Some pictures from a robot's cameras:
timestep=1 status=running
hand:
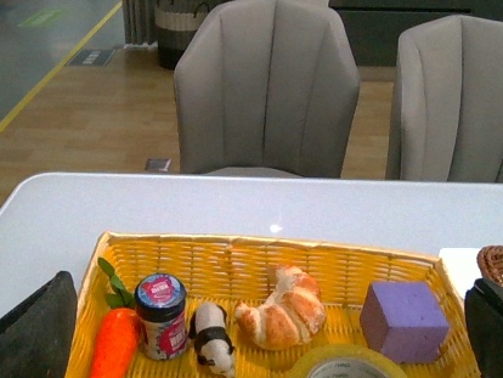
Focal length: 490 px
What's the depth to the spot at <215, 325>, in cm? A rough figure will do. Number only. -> 46
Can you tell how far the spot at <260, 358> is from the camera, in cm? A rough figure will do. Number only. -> 49
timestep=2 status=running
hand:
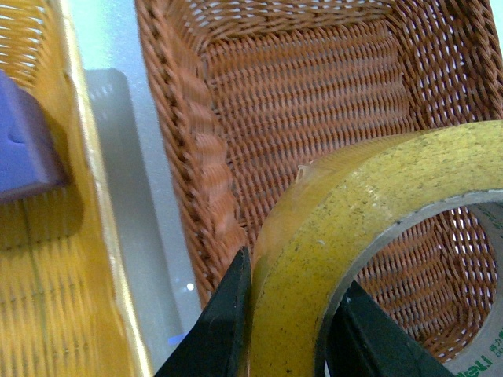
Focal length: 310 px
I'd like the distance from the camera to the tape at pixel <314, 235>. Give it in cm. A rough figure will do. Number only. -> 7
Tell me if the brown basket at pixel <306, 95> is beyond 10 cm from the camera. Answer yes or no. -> Yes.
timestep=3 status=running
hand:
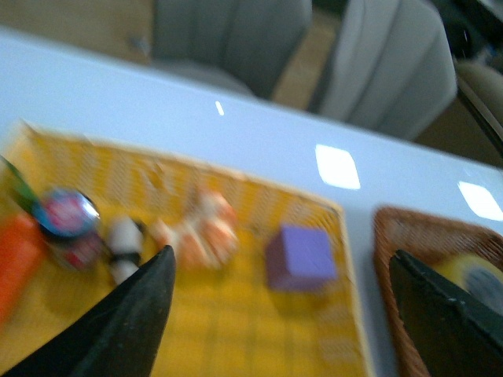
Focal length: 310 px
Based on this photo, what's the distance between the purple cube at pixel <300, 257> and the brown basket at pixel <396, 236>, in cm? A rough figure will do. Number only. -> 20
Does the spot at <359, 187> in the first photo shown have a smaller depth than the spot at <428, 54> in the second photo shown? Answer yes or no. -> No.
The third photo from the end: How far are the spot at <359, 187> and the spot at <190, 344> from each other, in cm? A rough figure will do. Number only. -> 43
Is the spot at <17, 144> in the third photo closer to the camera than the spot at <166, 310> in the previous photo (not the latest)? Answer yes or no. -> No.
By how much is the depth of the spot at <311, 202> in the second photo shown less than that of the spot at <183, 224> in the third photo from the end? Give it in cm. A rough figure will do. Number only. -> 63
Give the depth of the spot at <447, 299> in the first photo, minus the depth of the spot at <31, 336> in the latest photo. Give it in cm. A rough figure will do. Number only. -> 24
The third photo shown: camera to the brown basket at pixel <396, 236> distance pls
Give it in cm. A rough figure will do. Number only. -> 46
